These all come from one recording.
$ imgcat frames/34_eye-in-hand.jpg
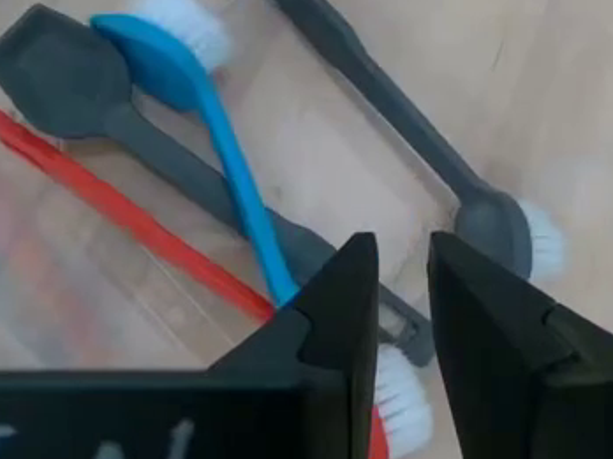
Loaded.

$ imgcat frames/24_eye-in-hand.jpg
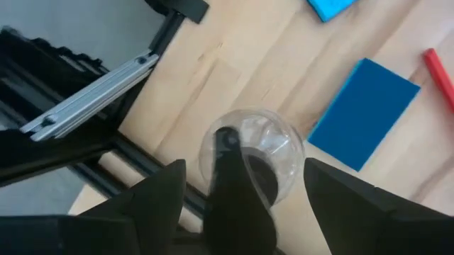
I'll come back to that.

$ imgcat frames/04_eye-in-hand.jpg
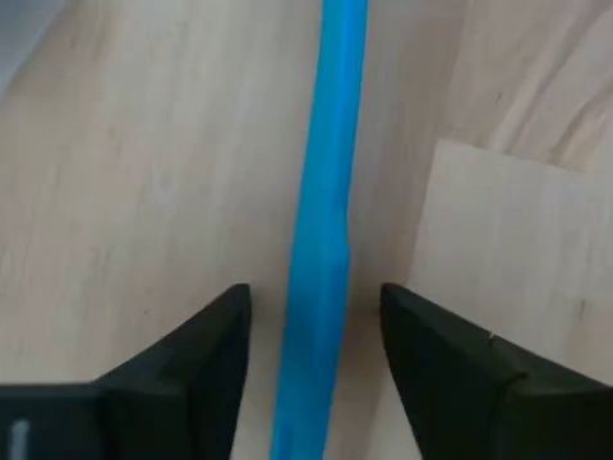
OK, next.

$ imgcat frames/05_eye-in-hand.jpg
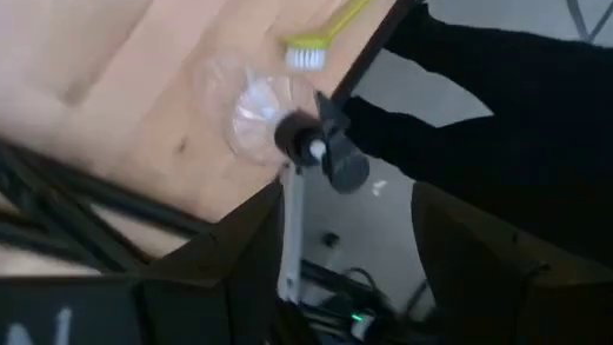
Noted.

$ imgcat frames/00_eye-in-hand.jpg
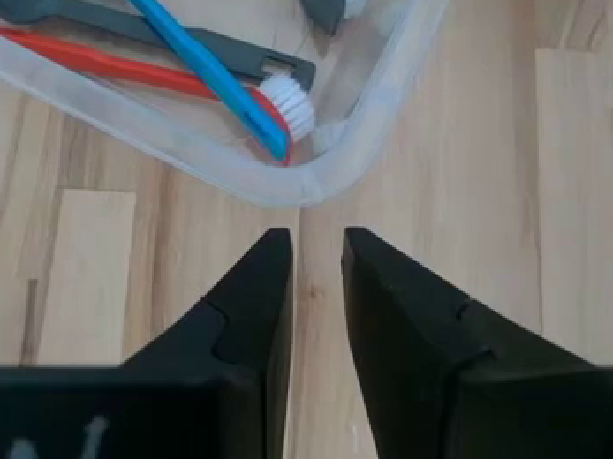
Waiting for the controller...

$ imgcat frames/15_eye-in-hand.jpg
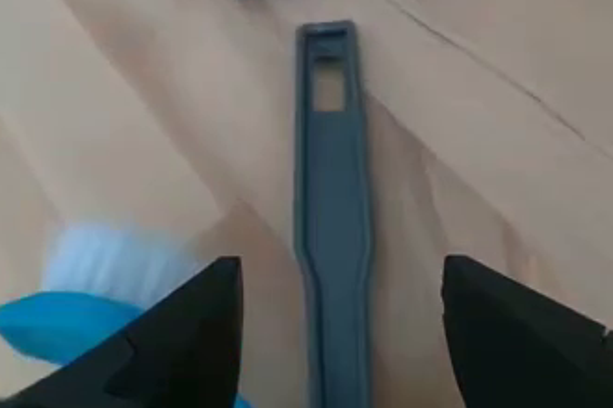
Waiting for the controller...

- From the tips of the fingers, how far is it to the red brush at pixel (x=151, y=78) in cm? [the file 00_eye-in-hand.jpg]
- about 23.3 centimeters
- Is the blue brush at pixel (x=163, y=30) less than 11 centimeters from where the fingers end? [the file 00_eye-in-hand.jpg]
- no
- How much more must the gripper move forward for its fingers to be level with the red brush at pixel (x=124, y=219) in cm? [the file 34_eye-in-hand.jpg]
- about 9.1 centimeters
